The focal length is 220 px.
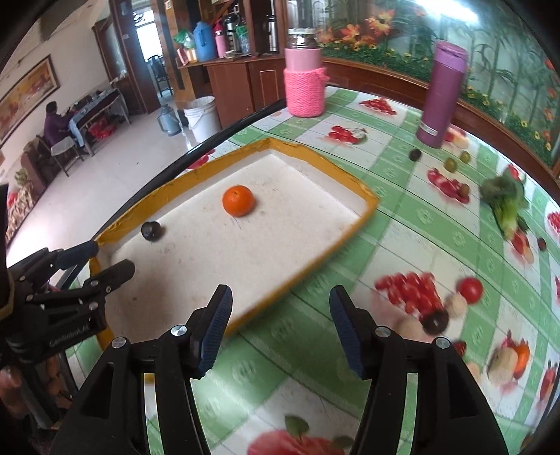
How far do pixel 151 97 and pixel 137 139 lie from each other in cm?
122.8

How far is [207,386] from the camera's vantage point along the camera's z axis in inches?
5.69

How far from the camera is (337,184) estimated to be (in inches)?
9.14

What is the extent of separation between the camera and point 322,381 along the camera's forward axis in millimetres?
144

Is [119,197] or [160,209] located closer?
[160,209]

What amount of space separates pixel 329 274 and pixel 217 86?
1666 mm

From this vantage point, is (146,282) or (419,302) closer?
(419,302)

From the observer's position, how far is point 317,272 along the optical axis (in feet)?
0.66

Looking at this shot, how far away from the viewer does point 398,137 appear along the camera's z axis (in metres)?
0.34

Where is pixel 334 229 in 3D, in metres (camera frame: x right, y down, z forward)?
(0.060, -0.005, 0.226)

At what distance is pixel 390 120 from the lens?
376 mm

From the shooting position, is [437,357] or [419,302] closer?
[437,357]

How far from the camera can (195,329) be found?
77 mm

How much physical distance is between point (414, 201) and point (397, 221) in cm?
5.2

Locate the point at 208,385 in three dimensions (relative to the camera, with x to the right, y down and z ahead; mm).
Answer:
(-60, 132, 145)

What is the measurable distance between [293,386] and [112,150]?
3.29 m

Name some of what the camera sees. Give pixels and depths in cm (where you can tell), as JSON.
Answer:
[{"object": "red fruit", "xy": [470, 289]}, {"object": "leafy vegetable", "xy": [505, 199]}, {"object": "distant desk", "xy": [98, 110]}, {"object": "dark round fruit", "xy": [151, 230], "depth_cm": 22.4}]

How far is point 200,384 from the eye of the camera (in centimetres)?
14.5
